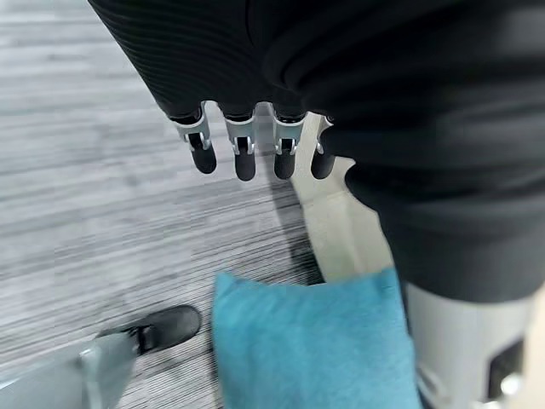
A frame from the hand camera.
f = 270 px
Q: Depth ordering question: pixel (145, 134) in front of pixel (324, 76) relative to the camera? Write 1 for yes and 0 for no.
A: 0
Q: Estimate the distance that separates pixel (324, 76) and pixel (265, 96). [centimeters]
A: Looks like 4.3 cm.
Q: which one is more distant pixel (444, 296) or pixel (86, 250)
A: Pixel (86, 250) is deeper.
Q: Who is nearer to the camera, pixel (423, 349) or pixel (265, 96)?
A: Looks like pixel (423, 349).
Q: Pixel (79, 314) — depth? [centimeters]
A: Looks like 47.5 cm.
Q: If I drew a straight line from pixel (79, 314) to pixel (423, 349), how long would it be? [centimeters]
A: Estimated: 57.7 cm.
